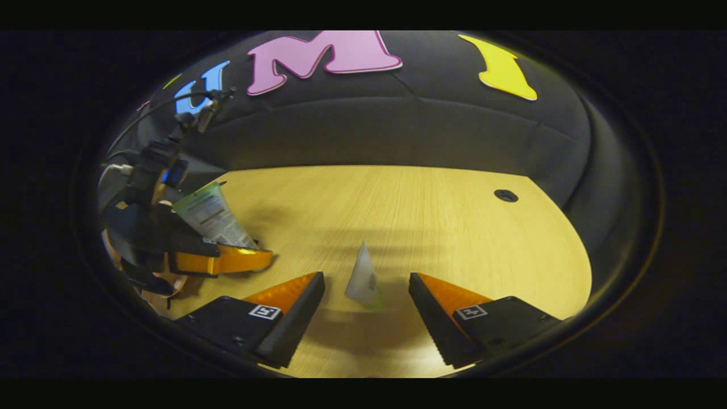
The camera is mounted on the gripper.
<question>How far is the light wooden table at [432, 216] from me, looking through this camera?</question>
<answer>It's roughly 253 millimeters from the lens.</answer>
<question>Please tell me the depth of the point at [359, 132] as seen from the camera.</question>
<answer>Maybe 387 millimeters.</answer>
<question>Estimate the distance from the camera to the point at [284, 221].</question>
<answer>Looks like 267 millimeters.</answer>
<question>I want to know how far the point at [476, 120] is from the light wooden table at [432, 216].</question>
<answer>About 314 millimeters.</answer>
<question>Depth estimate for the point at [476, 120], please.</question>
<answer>That's 268 millimeters.</answer>
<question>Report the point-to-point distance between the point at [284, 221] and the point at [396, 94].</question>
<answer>Roughly 383 millimeters in a straight line.</answer>
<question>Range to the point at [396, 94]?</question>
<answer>Its depth is about 274 millimeters.</answer>
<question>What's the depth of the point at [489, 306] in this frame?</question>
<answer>Approximately 63 millimeters.</answer>
